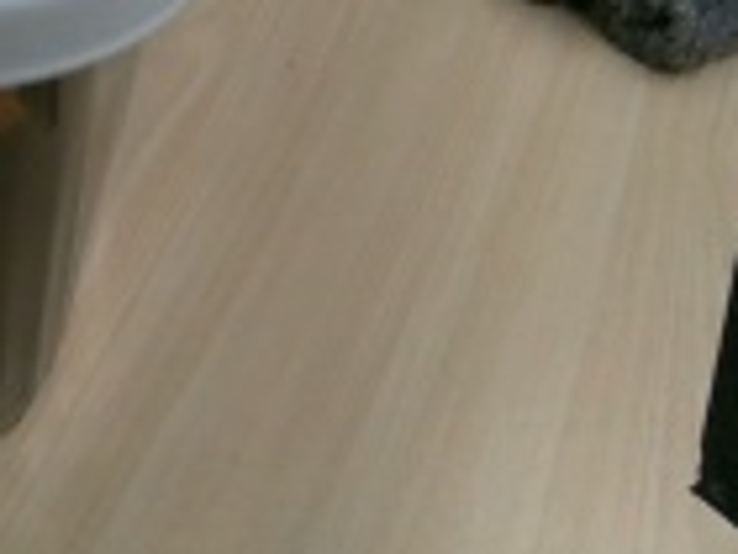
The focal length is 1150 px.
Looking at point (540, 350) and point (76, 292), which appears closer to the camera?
point (76, 292)

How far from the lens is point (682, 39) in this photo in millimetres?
363

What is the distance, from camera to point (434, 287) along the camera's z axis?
0.973 feet

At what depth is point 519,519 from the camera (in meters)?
0.258

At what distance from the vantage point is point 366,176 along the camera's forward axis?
0.317 m

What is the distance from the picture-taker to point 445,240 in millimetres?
307

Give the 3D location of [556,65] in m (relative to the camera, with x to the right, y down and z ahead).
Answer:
(0.056, -0.065, 0.368)

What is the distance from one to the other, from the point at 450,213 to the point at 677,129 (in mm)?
85

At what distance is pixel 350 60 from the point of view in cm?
35.0

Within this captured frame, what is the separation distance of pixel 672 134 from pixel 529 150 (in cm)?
4.6

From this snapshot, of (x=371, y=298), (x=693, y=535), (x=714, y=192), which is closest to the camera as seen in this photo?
(x=693, y=535)

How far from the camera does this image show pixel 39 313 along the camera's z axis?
214mm

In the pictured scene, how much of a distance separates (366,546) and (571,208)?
0.403ft

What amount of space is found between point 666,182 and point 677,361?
2.56 inches

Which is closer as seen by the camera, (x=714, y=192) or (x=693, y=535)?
(x=693, y=535)

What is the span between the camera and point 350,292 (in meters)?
0.288

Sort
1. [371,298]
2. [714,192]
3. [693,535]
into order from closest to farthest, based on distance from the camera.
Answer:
[693,535] < [371,298] < [714,192]

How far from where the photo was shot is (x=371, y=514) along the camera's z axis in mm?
249

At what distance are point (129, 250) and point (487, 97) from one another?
0.126 meters

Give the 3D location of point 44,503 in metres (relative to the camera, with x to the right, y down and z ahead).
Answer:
(-0.067, 0.047, 0.232)

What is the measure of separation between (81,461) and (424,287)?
99mm

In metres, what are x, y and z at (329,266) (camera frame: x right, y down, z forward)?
(-0.011, -0.003, 0.293)

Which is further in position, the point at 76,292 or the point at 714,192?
the point at 714,192
